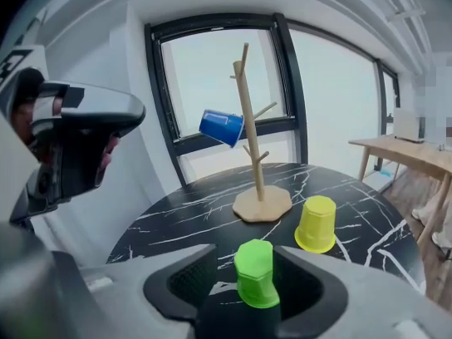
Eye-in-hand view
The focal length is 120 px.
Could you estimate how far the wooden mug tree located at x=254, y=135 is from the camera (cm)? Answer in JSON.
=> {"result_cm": 26.0}
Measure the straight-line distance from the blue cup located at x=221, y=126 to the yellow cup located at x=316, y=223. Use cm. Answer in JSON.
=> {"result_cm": 23.0}
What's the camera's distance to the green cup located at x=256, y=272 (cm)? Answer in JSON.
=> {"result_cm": 10.8}
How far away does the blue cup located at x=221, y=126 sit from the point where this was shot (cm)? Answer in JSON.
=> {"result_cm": 22.1}
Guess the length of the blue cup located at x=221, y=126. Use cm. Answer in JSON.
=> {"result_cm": 8.2}
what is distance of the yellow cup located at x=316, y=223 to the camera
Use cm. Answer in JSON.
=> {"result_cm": 16.3}
